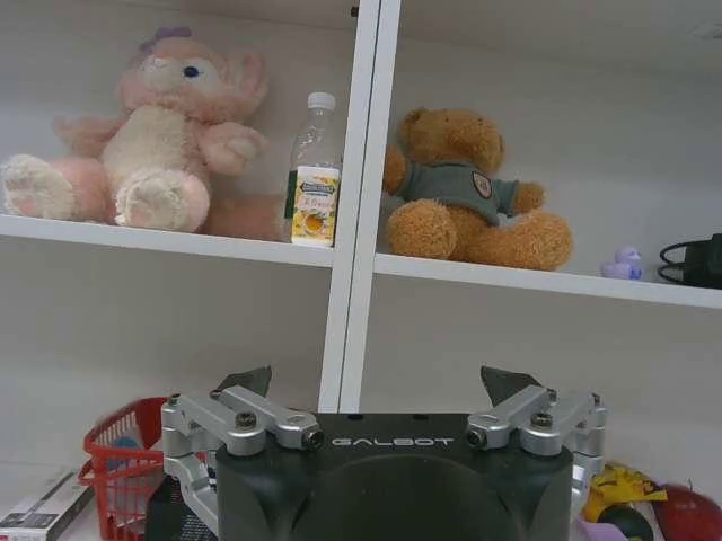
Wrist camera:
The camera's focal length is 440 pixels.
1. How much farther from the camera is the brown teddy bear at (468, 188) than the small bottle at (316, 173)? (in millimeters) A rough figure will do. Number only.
93
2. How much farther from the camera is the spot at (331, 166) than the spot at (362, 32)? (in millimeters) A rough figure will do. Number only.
84
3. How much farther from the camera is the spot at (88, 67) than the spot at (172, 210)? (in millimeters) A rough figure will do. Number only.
200
